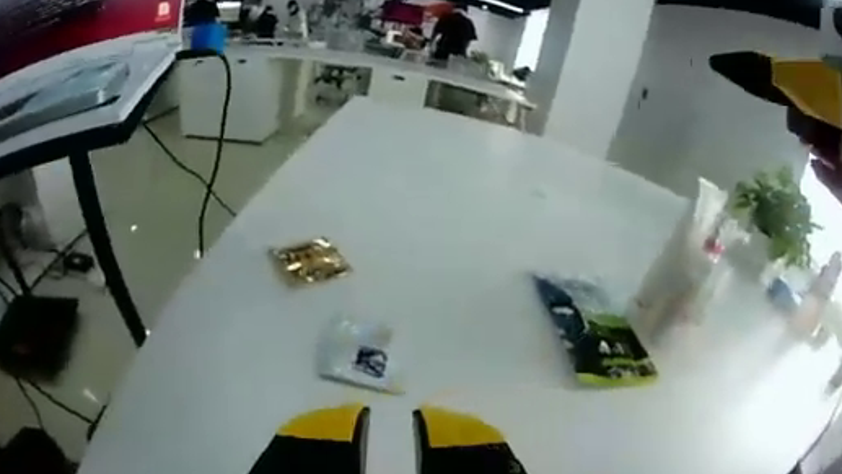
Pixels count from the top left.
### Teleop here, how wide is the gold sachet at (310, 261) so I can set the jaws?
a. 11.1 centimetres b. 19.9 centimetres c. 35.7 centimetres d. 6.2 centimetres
d

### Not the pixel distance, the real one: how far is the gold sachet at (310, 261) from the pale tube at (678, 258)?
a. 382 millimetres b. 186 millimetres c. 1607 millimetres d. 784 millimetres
a

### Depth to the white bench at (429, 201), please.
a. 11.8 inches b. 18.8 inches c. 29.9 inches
b

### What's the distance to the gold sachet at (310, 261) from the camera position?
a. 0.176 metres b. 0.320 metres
b

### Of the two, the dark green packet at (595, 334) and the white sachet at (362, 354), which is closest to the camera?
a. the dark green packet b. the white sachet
b

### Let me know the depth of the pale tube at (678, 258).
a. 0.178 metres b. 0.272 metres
b

